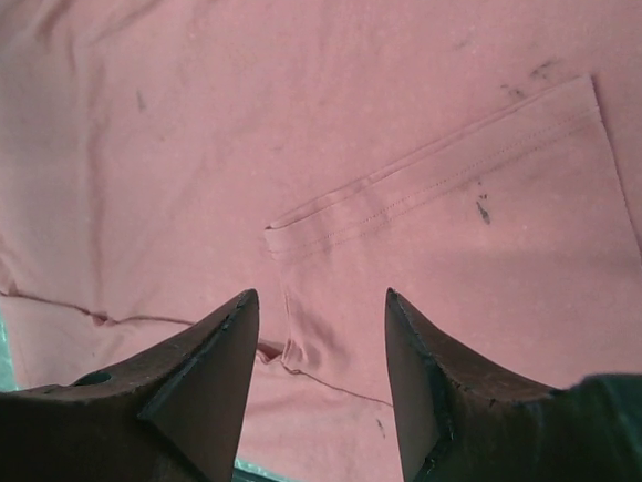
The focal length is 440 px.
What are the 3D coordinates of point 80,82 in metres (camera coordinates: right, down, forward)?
(-0.178, -0.117, 0.327)

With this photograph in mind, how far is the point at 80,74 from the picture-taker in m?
0.325

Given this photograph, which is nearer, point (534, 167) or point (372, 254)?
point (534, 167)

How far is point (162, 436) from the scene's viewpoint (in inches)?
2.74

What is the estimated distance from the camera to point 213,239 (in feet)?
1.002

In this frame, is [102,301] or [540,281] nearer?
[540,281]

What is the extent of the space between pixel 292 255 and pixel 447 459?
0.216 m

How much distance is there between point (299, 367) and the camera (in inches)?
11.72

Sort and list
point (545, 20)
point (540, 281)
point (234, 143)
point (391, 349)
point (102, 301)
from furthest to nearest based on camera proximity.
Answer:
point (102, 301)
point (234, 143)
point (540, 281)
point (545, 20)
point (391, 349)

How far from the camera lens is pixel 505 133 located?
0.655 feet

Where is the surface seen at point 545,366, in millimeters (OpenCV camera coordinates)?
(115, 64, 218)

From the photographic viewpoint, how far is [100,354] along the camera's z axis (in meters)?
0.414

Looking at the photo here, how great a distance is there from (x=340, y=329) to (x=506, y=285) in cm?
10.5

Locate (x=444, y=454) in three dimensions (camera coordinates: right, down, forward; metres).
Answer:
(0.019, 0.033, 0.067)

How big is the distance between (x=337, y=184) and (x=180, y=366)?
0.177 metres

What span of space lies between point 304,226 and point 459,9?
140 mm

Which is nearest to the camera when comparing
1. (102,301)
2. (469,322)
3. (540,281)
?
(540,281)

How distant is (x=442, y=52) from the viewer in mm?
204

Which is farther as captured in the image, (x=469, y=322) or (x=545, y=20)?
(x=469, y=322)

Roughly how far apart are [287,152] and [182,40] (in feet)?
0.327

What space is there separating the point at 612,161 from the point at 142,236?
0.309 meters

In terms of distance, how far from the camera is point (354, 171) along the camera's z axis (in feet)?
0.790

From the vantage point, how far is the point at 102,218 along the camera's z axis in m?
0.358
